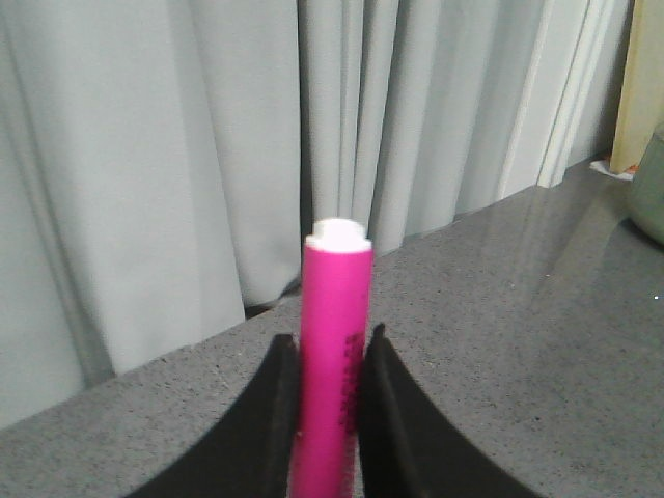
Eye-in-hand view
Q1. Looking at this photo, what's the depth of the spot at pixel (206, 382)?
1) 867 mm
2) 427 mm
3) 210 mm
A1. 2

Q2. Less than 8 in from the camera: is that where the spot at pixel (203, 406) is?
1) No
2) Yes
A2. 1

